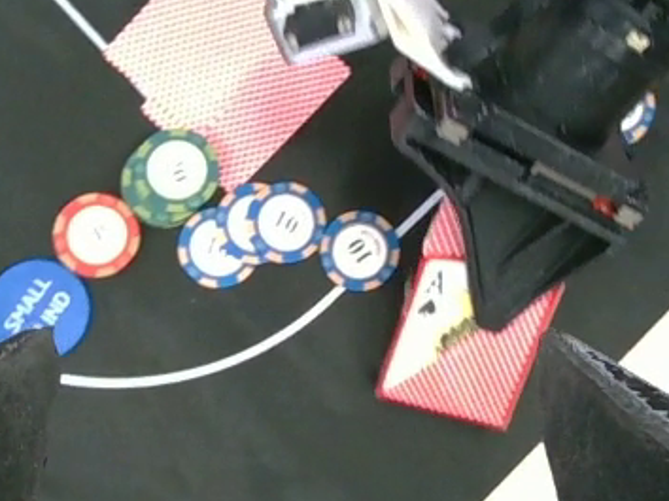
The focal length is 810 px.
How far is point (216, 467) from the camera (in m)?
0.40
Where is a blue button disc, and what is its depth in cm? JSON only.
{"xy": [36, 307], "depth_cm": 38.4}
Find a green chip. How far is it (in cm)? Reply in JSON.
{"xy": [171, 176], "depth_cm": 38.0}
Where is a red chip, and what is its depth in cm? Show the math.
Position in the image: (95, 231)
Edges: (51, 236), (140, 236)
Size in pixels = 140 - 51 = 89 px
Physical size: about 4.1 cm
Distance = focal length * physical size / size in pixels = 810 * 4.1 / 89 = 37.3 cm
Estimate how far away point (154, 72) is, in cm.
40.0
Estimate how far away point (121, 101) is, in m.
0.40
